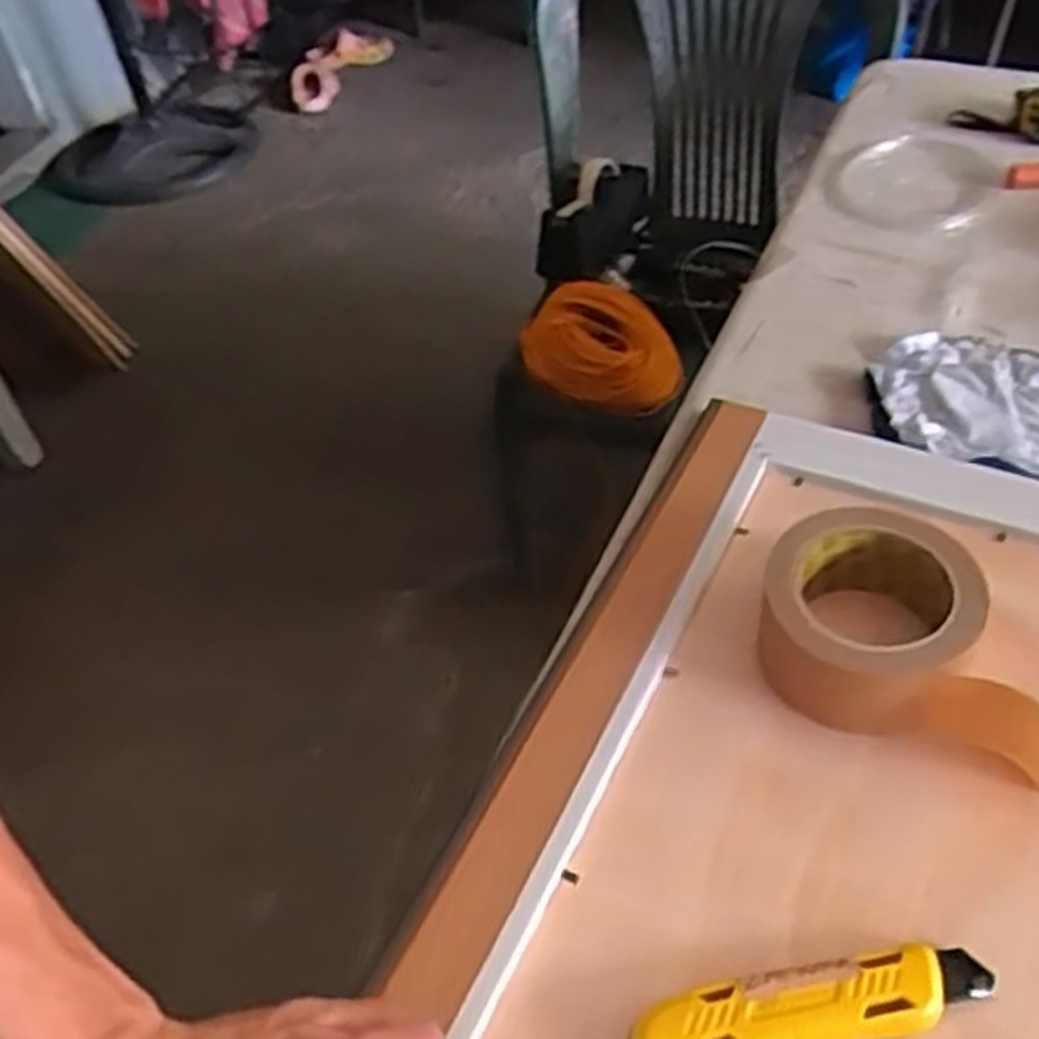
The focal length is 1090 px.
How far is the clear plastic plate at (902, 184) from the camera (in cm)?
94.3
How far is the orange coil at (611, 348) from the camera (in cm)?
134.5
